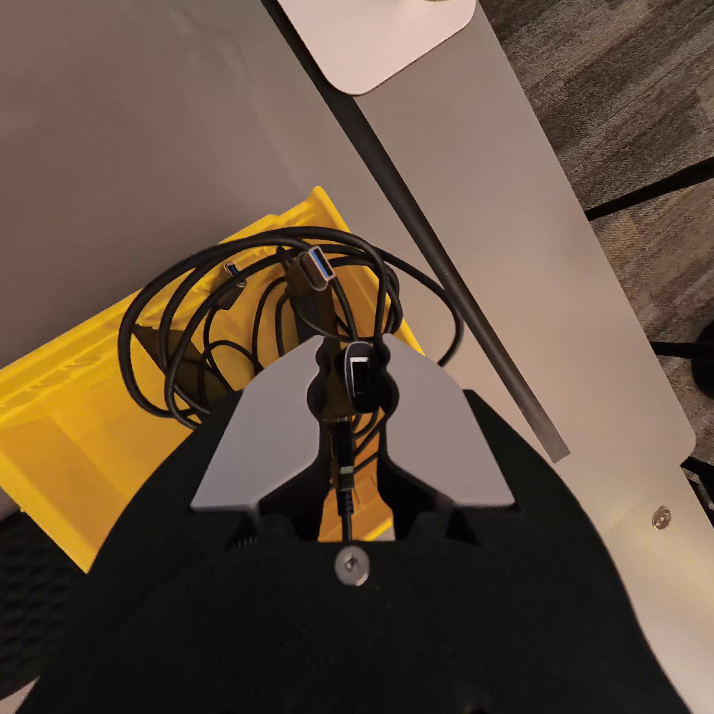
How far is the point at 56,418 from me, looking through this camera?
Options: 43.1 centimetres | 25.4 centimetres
25.4 centimetres

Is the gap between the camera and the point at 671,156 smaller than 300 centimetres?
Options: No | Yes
Yes

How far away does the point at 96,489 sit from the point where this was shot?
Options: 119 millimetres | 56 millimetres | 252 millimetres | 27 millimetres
252 millimetres

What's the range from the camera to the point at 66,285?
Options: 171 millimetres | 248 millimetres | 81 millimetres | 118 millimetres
248 millimetres

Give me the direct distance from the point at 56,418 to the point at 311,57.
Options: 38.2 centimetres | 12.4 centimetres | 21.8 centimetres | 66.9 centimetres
38.2 centimetres

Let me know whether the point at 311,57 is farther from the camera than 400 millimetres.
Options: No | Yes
No

